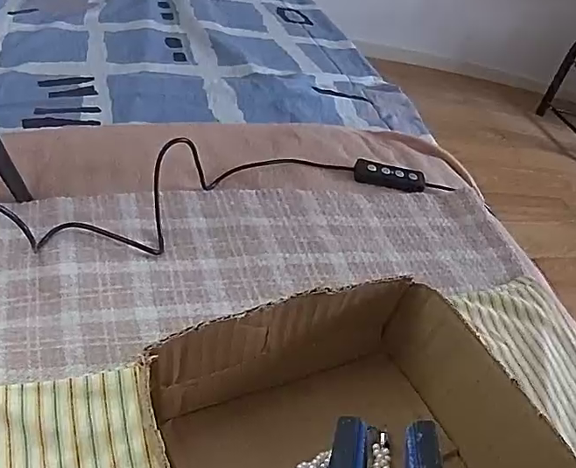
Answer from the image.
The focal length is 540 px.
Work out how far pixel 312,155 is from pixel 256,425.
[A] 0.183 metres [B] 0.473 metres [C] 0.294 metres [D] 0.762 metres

C

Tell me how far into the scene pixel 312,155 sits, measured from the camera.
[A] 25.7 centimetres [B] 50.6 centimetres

B

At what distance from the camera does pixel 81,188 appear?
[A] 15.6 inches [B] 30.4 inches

A

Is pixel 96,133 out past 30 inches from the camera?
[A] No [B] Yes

A

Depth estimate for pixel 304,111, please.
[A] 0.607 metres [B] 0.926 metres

A

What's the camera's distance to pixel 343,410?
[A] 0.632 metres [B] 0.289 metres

B

